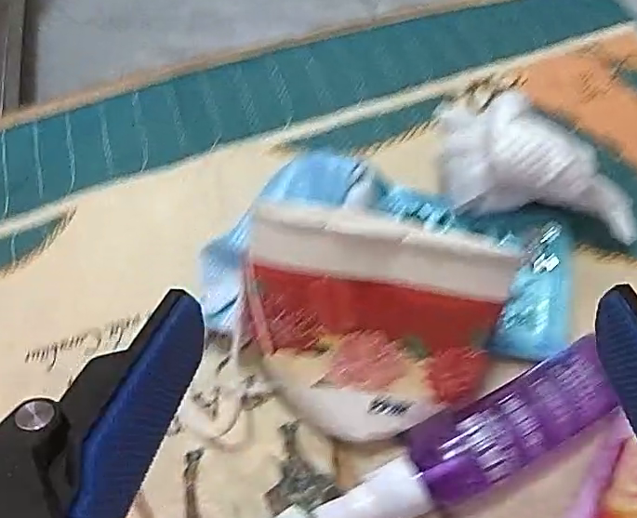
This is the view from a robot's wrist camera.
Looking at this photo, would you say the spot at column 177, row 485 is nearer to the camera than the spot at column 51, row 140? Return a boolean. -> True
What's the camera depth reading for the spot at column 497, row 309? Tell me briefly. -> 19.1 cm from the camera.
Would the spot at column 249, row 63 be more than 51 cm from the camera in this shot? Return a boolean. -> False
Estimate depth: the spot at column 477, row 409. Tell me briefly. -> Around 19.0 cm.
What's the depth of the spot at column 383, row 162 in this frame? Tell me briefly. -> It's 26.1 cm away.
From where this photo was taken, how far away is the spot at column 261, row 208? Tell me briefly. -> About 18.6 cm from the camera.
